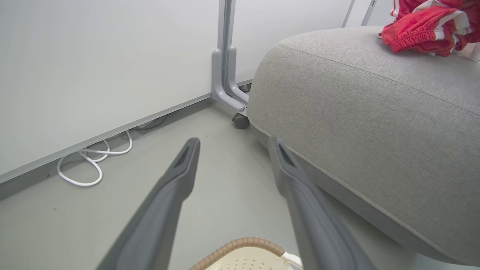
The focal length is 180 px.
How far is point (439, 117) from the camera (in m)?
0.25
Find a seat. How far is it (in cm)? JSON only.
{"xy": [356, 113], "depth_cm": 31.5}
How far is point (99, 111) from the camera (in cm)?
45.3
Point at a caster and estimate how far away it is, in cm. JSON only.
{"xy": [241, 121], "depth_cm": 68.2}
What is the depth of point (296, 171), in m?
0.07
